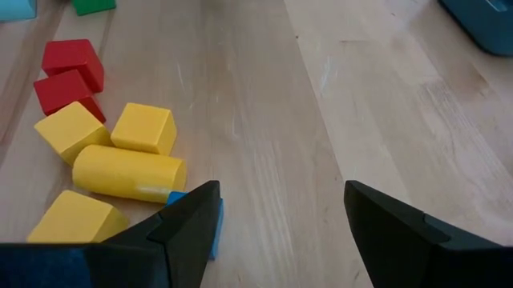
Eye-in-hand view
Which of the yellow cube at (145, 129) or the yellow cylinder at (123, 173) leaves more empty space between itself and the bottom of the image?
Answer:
the yellow cube
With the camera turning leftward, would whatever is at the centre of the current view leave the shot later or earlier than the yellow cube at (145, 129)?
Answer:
earlier
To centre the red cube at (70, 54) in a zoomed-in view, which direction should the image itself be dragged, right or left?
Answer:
right
